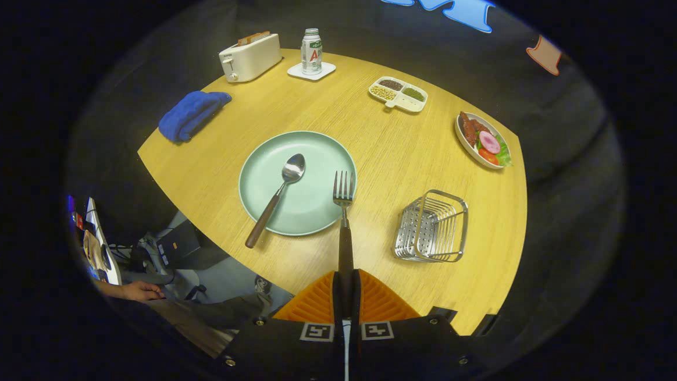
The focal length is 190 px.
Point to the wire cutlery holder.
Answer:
(433, 226)

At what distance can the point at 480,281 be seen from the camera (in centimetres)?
25.6

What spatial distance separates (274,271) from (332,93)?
49.5 cm

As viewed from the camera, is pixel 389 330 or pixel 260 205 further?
pixel 260 205

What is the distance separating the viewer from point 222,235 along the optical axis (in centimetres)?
28.6

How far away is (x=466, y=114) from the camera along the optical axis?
16.82 inches

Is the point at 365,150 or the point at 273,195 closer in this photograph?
the point at 273,195

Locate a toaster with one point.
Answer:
[250,56]

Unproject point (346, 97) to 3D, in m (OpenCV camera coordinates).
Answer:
(0.019, -0.284, 0.451)

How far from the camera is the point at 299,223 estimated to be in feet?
0.969

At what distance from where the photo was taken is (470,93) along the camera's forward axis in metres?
0.475

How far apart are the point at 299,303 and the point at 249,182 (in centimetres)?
28.3

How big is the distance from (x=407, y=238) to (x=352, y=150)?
0.217 metres

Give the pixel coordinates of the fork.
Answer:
(344, 213)

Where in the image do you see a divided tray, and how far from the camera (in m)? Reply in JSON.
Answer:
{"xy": [398, 93], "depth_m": 0.452}

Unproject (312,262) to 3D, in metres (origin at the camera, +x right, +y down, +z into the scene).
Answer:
(-0.042, 0.129, 0.276)

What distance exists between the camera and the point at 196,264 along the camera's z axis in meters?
0.746

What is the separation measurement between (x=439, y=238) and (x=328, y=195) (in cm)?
21.8

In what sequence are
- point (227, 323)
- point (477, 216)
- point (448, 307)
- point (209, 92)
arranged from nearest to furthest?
point (448, 307), point (477, 216), point (227, 323), point (209, 92)

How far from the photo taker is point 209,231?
28.8 cm

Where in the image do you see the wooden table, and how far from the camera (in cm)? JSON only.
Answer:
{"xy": [396, 149], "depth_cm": 37.8}

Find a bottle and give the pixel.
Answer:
(312, 50)

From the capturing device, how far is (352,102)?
1.447 ft
